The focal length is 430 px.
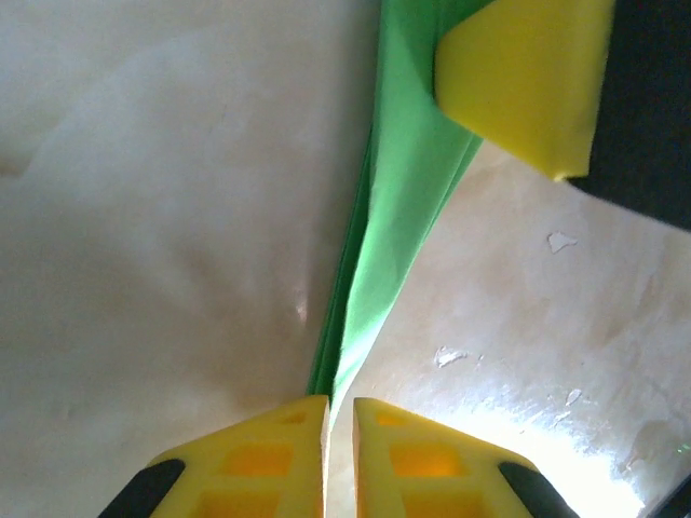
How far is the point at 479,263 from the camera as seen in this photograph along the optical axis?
0.116m

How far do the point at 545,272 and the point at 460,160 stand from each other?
57 mm

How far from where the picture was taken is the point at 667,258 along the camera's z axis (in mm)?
178

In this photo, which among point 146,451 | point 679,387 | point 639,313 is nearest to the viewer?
point 146,451

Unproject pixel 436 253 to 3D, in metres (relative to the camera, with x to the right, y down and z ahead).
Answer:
(0.025, -0.002, 0.107)

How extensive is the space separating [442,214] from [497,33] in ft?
0.138

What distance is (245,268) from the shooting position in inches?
3.20

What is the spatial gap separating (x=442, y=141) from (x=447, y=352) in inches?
2.28

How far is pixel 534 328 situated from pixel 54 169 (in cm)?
13.7

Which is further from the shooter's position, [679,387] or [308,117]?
[679,387]

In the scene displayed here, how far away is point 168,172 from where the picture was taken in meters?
0.070

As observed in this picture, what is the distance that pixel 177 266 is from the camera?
0.244 ft

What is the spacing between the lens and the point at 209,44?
6.8 cm

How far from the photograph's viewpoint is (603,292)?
15.7cm

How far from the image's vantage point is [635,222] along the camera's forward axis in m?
0.156

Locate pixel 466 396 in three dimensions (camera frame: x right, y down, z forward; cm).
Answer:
(3.9, 4.1, 13.0)

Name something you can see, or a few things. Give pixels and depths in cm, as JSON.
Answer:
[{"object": "sheet", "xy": [402, 204], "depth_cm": 9.4}]

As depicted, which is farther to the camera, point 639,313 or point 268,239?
point 639,313
